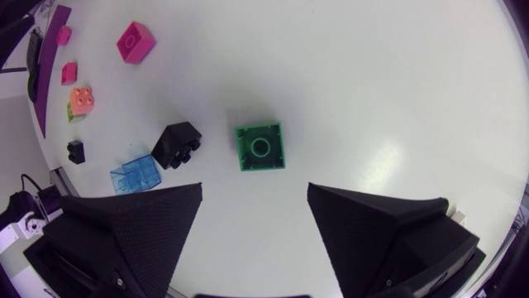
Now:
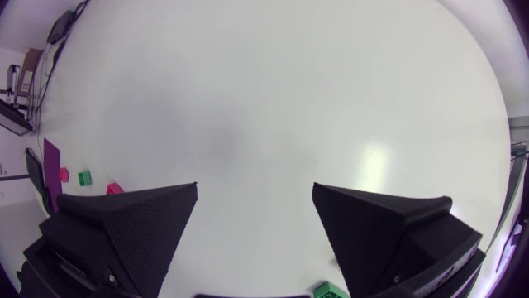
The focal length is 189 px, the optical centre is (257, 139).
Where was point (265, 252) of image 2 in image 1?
hidden
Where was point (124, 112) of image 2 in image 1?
out of view
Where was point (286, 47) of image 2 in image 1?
out of view
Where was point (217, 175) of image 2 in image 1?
[368, 52]
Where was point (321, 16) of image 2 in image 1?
out of view
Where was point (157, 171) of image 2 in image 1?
[250, 12]
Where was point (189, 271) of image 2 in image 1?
[223, 212]
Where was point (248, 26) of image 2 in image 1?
out of view
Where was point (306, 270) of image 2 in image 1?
hidden
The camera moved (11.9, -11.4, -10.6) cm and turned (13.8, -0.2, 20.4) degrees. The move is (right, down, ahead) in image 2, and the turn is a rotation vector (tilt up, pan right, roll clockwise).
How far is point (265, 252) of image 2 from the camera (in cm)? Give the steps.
Same point in image 1: hidden, so can't triangulate
Depth ≈ 23.4 cm
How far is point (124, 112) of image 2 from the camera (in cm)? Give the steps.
Same point in image 1: out of view, so can't triangulate
Depth ≈ 27.2 cm
